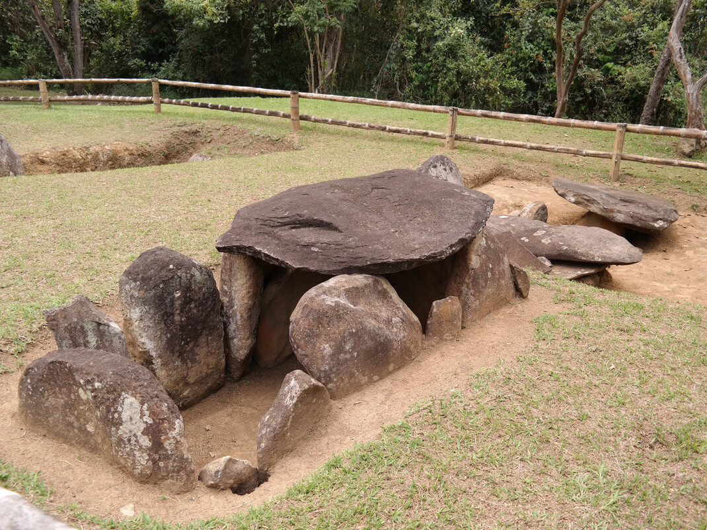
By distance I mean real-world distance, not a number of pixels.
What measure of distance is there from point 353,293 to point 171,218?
3495 mm

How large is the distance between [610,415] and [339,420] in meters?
1.60

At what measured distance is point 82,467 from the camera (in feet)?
10.3

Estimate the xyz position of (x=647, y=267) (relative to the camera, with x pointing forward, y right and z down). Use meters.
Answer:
(7.02, 3.52, 0.04)

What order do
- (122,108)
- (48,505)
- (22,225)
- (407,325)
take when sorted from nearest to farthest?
(48,505), (407,325), (22,225), (122,108)

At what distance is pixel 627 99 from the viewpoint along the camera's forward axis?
14.8m

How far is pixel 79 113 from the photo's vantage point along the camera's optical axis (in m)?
12.5

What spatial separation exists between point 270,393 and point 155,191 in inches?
168

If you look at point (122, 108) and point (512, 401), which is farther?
point (122, 108)

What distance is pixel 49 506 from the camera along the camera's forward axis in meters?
2.84

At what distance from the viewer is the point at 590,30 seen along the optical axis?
14.5m

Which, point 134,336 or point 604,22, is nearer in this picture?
point 134,336

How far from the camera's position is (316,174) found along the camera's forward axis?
343 inches

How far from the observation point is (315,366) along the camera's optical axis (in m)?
3.75

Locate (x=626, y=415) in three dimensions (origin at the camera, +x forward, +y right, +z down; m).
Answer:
(3.44, 1.60, 0.88)

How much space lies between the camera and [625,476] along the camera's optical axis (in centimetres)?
303

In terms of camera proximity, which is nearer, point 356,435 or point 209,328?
point 356,435

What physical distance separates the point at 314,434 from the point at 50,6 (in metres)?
21.9

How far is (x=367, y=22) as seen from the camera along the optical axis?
642 inches

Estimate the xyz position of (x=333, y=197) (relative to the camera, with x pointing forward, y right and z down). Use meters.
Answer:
(4.69, -0.16, -0.53)

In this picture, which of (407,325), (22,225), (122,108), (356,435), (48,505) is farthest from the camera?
(122,108)

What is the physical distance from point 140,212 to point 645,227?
6.01 meters

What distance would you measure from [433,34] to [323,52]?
297cm
